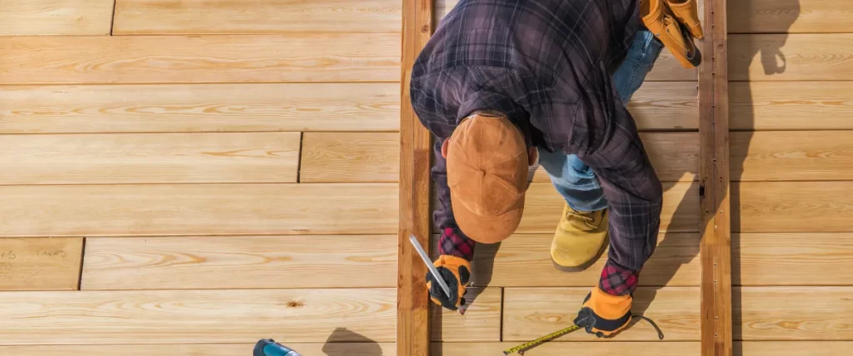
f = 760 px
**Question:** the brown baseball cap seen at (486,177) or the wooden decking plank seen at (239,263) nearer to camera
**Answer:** the brown baseball cap

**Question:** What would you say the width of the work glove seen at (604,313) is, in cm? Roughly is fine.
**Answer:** approx. 14cm

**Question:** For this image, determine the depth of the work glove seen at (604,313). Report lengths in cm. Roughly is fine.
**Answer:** approx. 198cm

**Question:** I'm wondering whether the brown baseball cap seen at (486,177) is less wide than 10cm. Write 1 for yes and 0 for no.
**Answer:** 0

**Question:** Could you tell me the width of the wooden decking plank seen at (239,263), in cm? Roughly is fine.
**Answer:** approx. 14cm

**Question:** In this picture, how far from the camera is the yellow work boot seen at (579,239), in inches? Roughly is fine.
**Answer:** approx. 80in

